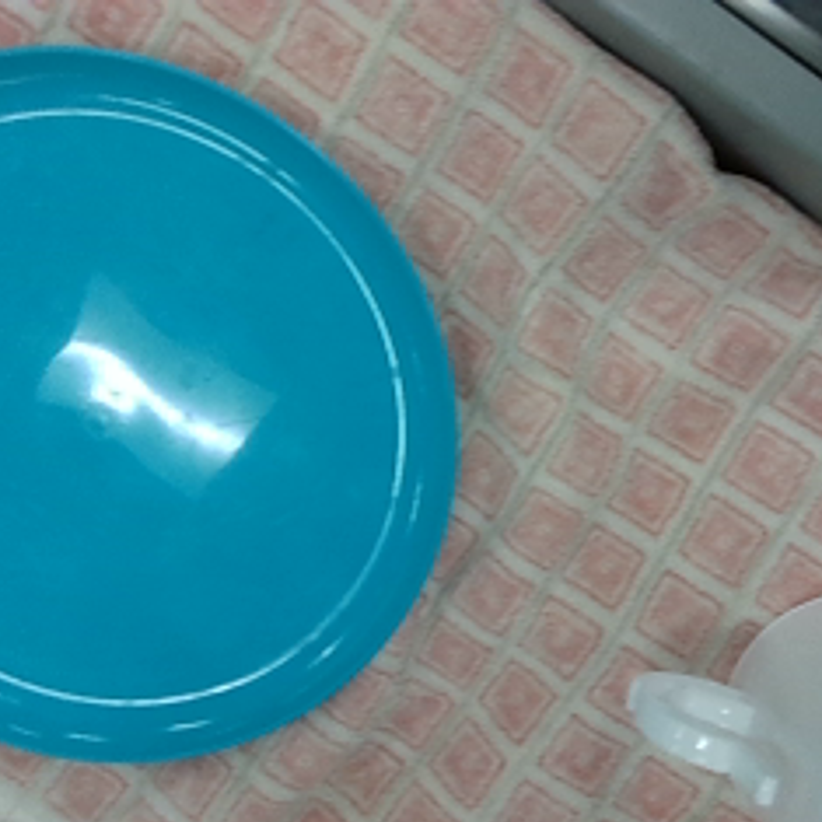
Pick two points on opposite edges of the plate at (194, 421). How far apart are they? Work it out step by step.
Physical size ≈ 16.7 cm
Edge pixels: (194, 78), (194, 753)
Apparent size = 753 − 78 = 675 px
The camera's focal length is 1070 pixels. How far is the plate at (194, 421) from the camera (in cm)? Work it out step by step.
Distance = focal length × physical size ÷ apparent size = 1070 × 16.7 ÷ 675 = 26.5 cm
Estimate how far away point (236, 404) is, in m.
0.267
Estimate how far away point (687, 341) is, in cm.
26.5
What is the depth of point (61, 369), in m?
0.266
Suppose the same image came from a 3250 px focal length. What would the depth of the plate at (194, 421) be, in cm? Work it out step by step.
Distance = focal length × physical size ÷ apparent size = 3250 × 16.7 ÷ 675 = 80.4 cm
